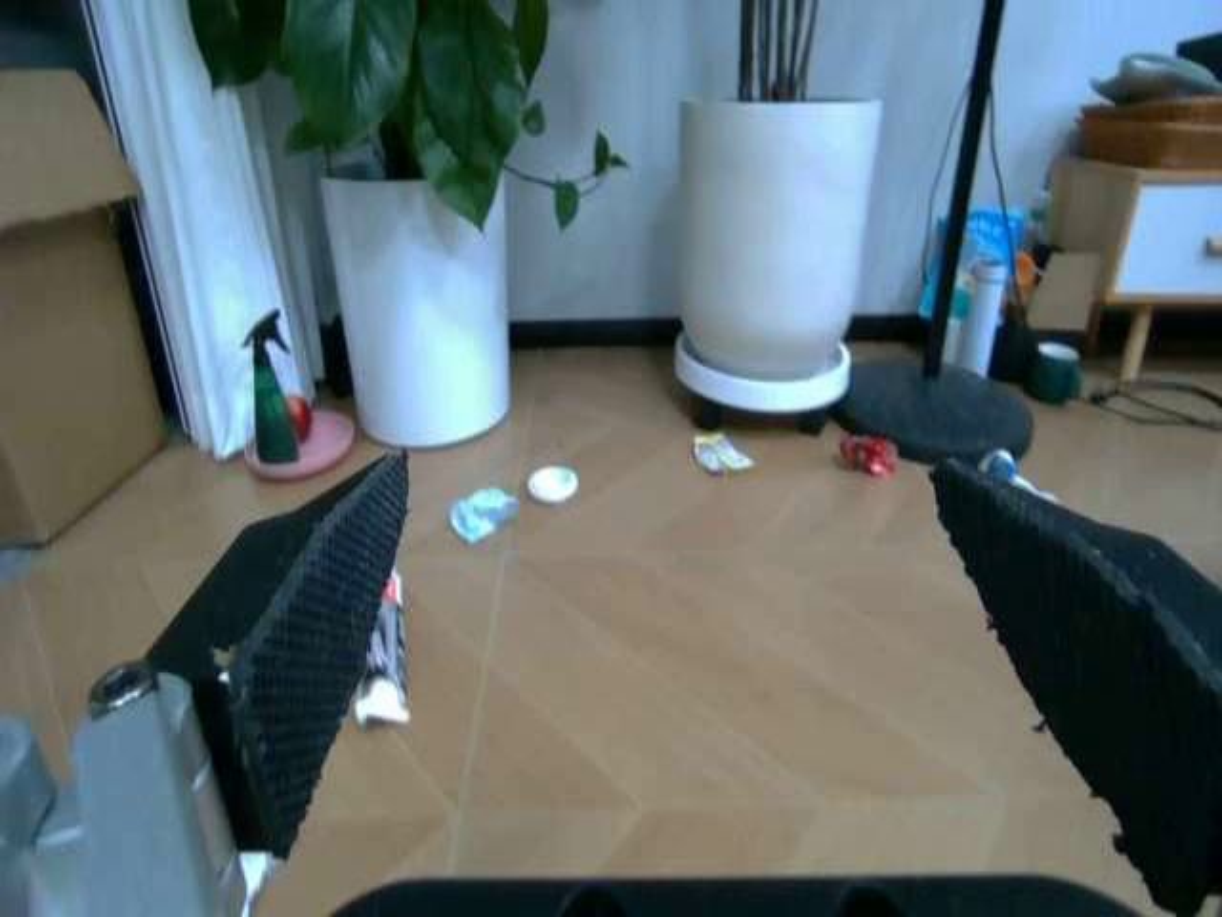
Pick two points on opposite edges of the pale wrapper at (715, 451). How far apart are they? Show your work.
True size ≈ 10.5 cm
Opposite edges: (692, 451), (743, 451)
Apparent size = 743 - 692 = 51 px
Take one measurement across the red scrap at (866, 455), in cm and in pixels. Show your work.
True size ≈ 10.6 cm
Opposite edges: (840, 450), (896, 461)
Apparent size = √((896 - 840)² + (461 - 450)²) = 57 px
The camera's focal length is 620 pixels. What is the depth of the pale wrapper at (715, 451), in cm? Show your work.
Distance from the camera = focal length × true size / apparent size = 620 × 10.5 / 51 = 127.6 cm
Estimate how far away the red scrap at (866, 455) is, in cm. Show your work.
Distance from the camera = focal length × true size / apparent size = 620 × 10.6 / 57 = 115.3 cm
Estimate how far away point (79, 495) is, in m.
1.110
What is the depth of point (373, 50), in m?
0.944
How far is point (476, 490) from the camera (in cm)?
119.2
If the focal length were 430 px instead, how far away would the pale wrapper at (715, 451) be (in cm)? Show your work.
Distance from the camera = focal length × true size / apparent size = 430 × 10.5 / 51 = 88.5 cm
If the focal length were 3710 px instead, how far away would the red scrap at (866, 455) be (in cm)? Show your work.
Distance from the camera = focal length × true size / apparent size = 3710 × 10.6 / 57 = 689.9 cm
